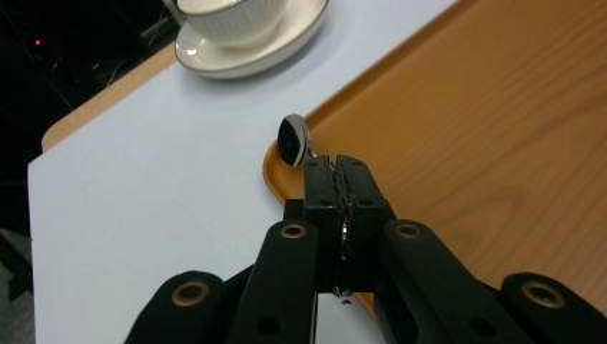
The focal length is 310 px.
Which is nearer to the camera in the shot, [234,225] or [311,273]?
[311,273]

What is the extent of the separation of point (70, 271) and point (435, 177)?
30.0 centimetres

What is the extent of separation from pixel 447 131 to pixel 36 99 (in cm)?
143.9

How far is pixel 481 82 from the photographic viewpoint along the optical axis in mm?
232

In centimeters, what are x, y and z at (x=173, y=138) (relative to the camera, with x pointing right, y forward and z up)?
(-13.1, 31.3, 3.4)

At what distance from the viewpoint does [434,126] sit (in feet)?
0.733

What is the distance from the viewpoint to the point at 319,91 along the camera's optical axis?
28.5cm

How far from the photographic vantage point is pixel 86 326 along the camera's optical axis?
22.7 centimetres

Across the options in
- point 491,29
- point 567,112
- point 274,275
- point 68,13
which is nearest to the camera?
point 274,275

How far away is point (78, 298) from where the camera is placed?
0.243m

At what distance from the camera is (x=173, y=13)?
154.2 cm

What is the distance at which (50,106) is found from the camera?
46.07 inches

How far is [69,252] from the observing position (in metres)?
0.273

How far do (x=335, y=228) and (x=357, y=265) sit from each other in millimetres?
12

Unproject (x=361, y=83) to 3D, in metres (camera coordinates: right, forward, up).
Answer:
(0.048, 0.260, 0.074)

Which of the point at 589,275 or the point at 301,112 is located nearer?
the point at 589,275

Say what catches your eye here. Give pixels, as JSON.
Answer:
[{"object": "shiny silver spoon", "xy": [294, 141]}]

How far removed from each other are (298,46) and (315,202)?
0.247m
